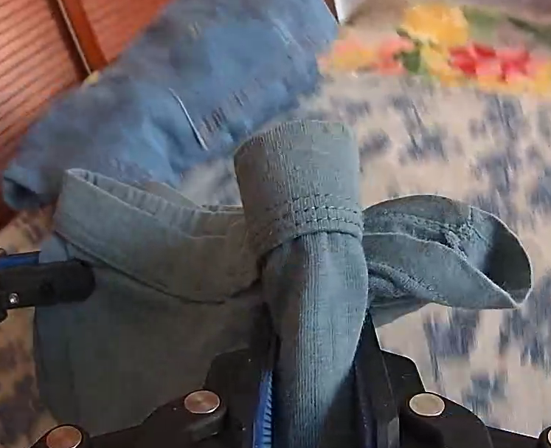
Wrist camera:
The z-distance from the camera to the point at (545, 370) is 18.0 cm.
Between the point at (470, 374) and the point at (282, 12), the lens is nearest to the point at (470, 374).
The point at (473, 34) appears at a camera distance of 106.4 cm.
